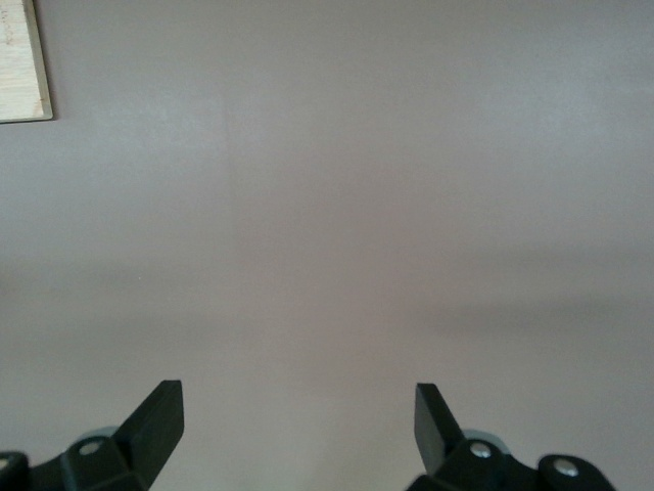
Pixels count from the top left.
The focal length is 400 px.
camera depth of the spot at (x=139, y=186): 52.9 centimetres
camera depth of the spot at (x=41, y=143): 52.8 centimetres
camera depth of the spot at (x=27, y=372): 59.8 centimetres
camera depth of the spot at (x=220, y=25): 48.2 centimetres
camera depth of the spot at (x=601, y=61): 45.9 centimetres
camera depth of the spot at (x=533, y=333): 52.8 centimetres
